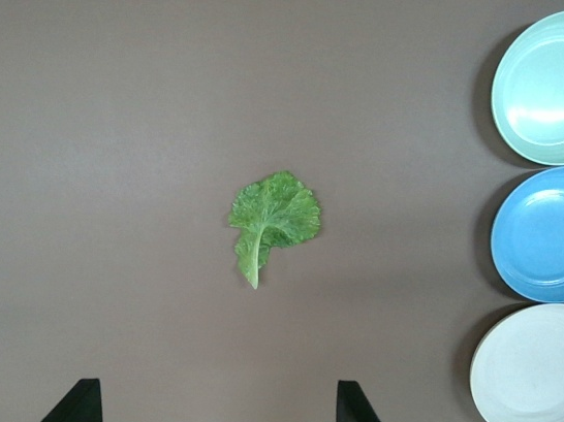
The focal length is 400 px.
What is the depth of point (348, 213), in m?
0.593
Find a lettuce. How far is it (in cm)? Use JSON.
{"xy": [276, 212], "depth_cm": 58.0}
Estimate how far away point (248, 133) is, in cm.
57.9
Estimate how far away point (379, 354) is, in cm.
62.6
